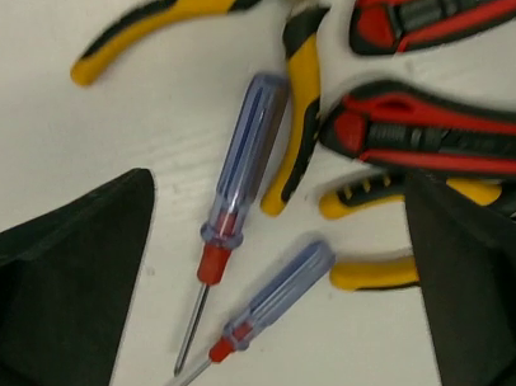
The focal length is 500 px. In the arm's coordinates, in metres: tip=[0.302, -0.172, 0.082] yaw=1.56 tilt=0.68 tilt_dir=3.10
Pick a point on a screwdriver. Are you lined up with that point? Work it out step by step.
Screwdriver: pixel (266, 95)
Going straight down, the gripper lands at: (280, 128)
Error right in the image: about -0.005 m
Error up in the image: about 0.015 m
Image right, in the arm's axes = (cos(yaw), sin(yaw)) = (cos(1.56), sin(1.56)) = (0.011, 1.000)
Image up, in the arm's axes = (-sin(yaw), cos(yaw)) = (-1.000, 0.011)
Move = error right * image right + error up * image up = -0.005 * (0.011, 1.000) + 0.015 * (-1.000, 0.011) = (-0.015, -0.005) m
New position = tip + move = (0.302, -0.172) + (-0.015, -0.005) = (0.287, -0.177) m
Length of the move = sqrt((-0.015)^2 + (-0.005)^2) = 0.016 m
Lined up (within 0.02 m)? 0.016 < 0.02, so yes
